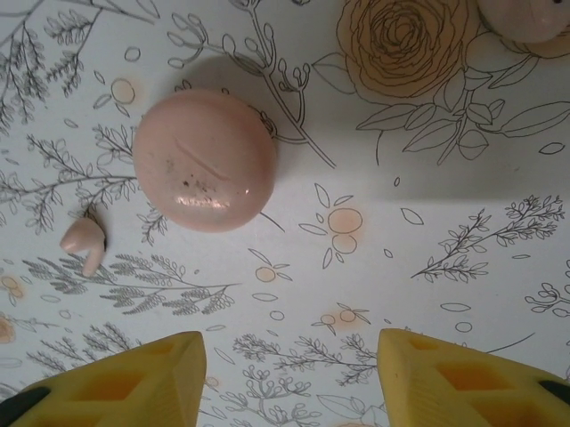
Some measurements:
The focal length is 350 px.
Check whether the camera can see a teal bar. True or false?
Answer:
false
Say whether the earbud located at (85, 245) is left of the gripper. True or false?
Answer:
true
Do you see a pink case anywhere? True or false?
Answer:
true
